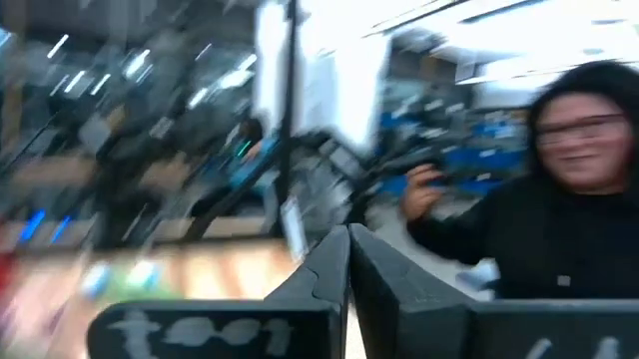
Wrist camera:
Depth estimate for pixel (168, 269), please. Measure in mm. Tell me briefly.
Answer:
The distance between the lens and pixel (168, 269) is 627 millimeters.
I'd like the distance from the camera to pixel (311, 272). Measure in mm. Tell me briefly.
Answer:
The distance from the camera to pixel (311, 272) is 70 millimeters.
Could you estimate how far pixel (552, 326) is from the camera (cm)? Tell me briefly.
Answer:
The camera is separated from pixel (552, 326) by 3.5 centimeters.
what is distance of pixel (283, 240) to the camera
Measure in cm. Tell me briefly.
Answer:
The estimated depth of pixel (283, 240) from the camera is 82.1 centimeters.
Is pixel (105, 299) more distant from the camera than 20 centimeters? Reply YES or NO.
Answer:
YES
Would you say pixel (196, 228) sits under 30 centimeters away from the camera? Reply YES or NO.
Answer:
NO
